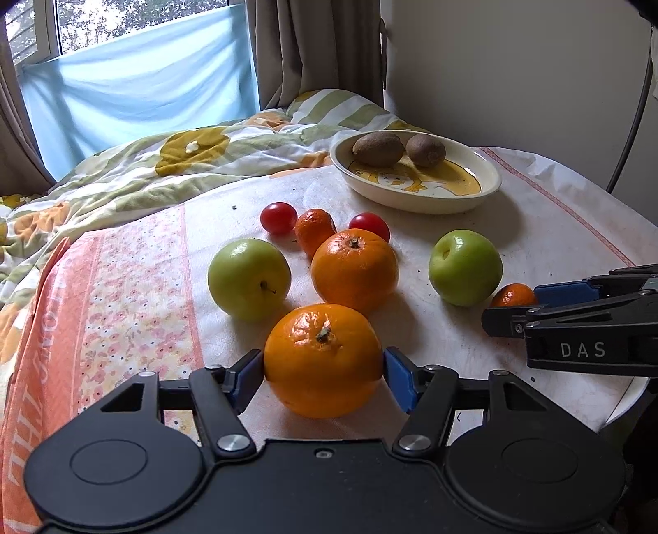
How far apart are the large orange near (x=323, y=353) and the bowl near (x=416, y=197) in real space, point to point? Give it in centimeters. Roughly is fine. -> 18
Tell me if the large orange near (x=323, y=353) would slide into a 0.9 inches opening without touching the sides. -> no
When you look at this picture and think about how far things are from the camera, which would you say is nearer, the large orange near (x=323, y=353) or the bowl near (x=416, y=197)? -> large orange
